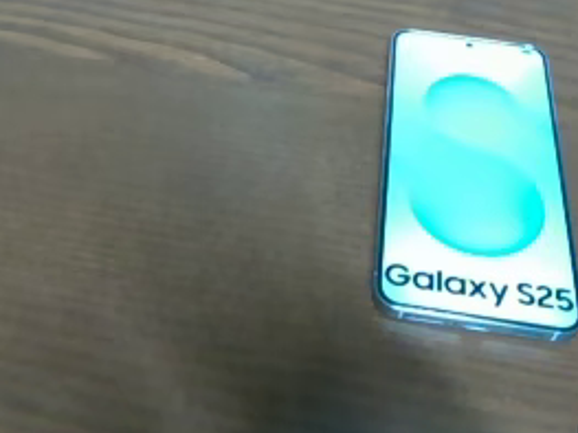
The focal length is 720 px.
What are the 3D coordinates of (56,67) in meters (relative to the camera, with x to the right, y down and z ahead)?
(-0.101, -0.065, 0.302)

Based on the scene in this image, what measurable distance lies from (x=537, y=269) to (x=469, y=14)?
154 millimetres

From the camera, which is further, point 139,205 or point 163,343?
point 139,205

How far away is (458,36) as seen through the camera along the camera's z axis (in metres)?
0.338

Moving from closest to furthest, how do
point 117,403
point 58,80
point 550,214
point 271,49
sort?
point 117,403, point 550,214, point 58,80, point 271,49

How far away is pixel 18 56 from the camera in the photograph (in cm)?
30.4

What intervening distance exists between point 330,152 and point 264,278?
6.5 centimetres

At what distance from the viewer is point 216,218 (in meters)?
0.262

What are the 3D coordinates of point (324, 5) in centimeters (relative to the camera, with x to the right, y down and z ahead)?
(1.7, -10.3, 34.4)

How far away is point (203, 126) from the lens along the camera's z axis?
288mm

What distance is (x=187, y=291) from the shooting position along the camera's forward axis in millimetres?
243

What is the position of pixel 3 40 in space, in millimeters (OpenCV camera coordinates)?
(-128, -78, 309)

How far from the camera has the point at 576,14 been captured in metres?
0.358

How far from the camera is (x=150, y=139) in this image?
0.282 metres

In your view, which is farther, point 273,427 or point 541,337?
point 541,337

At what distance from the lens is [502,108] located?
0.977 ft

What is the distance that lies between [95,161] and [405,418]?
0.480 ft

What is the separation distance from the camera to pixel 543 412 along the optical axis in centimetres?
22.9

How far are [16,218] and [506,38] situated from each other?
0.775 feet

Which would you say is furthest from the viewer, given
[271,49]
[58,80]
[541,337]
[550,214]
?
[271,49]

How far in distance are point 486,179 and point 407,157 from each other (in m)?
0.031

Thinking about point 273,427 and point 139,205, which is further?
point 139,205
